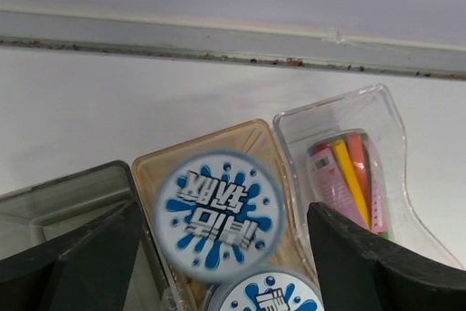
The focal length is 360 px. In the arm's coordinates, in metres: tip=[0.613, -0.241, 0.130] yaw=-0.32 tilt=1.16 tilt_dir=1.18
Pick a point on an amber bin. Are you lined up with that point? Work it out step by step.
Amber bin: at (251, 137)
Going straight down, the gripper lands at: (214, 218)
Gap right in the image ≈ 0.020 m
Gap up in the image ≈ 0.046 m
Image right, in the arm's axes = (cos(yaw), sin(yaw)) = (cos(-0.32), sin(-0.32)) = (0.949, -0.315)
Image up, in the arm's axes = (-sin(yaw), cos(yaw)) = (0.315, 0.949)
Move = gap right · image right + gap up · image up = 0.020 · (0.949, -0.315) + 0.046 · (0.315, 0.949) = (0.033, 0.037) m
Target = tip + move = (0.613, -0.241) + (0.033, 0.037) = (0.646, -0.204) m
Distance to move = √(0.033² + 0.037²) = 0.050 m
Lined up (within 0.02 m)? 0.050 ≥ 0.02, so no
